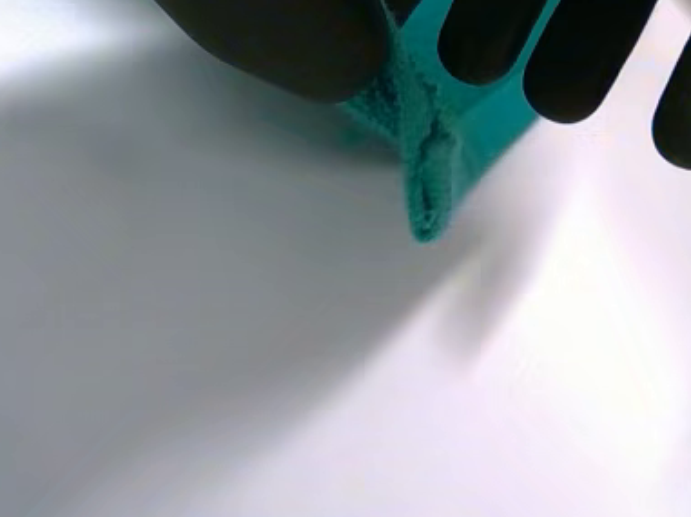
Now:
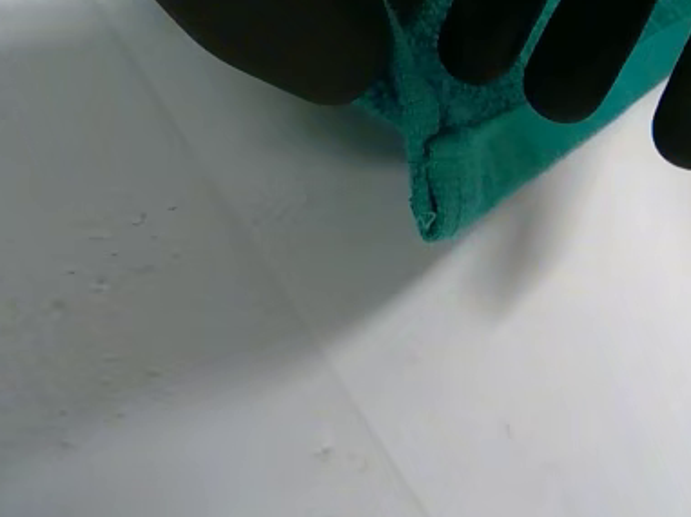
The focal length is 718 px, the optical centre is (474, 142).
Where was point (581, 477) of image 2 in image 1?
out of view
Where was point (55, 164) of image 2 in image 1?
out of view
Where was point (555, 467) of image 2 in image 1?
out of view
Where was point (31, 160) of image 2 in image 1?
out of view
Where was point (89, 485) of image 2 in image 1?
out of view
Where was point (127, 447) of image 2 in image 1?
out of view
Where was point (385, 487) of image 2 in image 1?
out of view
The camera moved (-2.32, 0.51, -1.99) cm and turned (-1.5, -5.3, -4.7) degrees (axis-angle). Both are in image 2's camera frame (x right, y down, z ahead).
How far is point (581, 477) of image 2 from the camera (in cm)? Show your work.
Same point in image 1: out of view, so can't triangulate
Depth by eye ~ 14.7 cm
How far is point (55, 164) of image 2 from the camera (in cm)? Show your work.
Same point in image 1: out of view, so can't triangulate
Depth by eye ~ 11.0 cm
